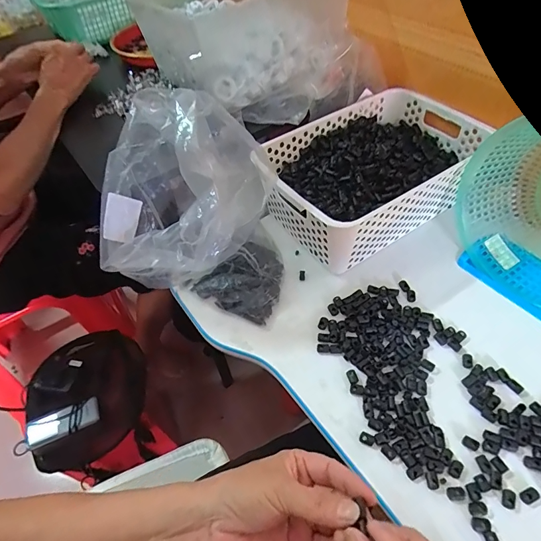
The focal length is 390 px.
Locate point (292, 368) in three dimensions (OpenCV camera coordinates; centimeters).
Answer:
(2.6, 11.6, 45.6)

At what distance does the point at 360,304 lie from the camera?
1.651 ft

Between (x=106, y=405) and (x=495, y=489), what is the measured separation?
65.7 cm

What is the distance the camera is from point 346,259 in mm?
522

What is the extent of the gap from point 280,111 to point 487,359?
0.47 meters

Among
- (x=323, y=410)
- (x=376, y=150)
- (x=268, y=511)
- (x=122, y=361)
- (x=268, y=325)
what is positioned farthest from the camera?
(x=122, y=361)

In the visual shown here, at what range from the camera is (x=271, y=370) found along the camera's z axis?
1.505ft

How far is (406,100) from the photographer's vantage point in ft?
2.24

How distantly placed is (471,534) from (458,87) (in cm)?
64.8

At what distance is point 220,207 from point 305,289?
177 millimetres

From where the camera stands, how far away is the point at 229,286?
504 millimetres

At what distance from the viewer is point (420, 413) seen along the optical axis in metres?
0.41

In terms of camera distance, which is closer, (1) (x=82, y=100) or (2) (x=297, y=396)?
(2) (x=297, y=396)

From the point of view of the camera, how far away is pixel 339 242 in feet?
1.60

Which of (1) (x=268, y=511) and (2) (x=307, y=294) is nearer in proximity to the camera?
(1) (x=268, y=511)

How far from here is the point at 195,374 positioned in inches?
45.09

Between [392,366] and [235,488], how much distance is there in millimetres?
235

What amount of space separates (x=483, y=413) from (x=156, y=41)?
2.719ft

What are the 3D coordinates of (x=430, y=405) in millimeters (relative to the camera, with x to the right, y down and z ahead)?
(174, 146, 418)

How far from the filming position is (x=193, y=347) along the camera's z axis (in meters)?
1.13

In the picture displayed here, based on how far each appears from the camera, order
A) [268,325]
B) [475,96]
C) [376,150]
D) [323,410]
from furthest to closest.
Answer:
[475,96] > [376,150] > [268,325] > [323,410]

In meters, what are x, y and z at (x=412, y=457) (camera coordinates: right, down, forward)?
(0.141, 0.186, 0.384)
